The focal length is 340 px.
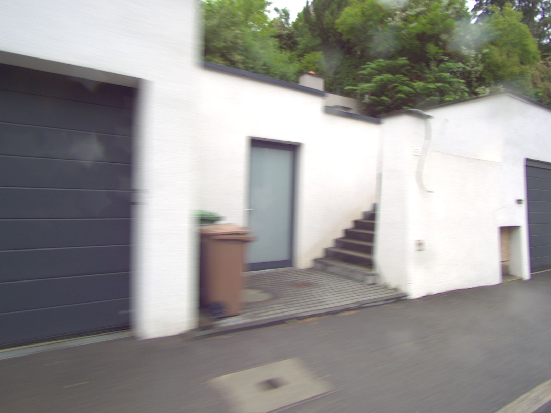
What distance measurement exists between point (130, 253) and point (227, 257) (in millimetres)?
976

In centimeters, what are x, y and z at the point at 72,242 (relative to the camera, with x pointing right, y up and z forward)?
(-181, -31, 294)

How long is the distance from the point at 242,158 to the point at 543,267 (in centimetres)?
772

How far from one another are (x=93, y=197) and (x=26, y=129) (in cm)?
73

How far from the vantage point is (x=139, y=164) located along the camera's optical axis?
116 inches

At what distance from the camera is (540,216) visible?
8.24 metres

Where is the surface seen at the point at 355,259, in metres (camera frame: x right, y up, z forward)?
(1.35, -0.87, 5.81)

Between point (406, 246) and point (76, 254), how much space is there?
165 inches

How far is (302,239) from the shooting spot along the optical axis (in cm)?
632

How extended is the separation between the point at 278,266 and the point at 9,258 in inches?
168

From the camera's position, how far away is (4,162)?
264cm

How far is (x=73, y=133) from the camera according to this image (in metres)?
2.94

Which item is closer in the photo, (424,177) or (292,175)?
(424,177)

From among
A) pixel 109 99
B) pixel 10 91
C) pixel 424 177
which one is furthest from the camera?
pixel 424 177

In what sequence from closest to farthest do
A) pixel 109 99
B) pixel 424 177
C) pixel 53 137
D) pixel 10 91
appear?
pixel 10 91 → pixel 53 137 → pixel 109 99 → pixel 424 177

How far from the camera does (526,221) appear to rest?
781cm

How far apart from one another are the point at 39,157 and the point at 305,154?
14.3ft

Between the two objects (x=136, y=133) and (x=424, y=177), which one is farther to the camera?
(x=424, y=177)

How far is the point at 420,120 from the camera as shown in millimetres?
5236

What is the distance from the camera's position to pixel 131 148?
3106 mm

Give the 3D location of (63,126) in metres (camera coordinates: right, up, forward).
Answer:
(-1.84, 0.67, 2.86)

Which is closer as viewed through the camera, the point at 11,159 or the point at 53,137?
the point at 11,159

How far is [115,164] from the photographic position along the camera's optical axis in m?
3.15
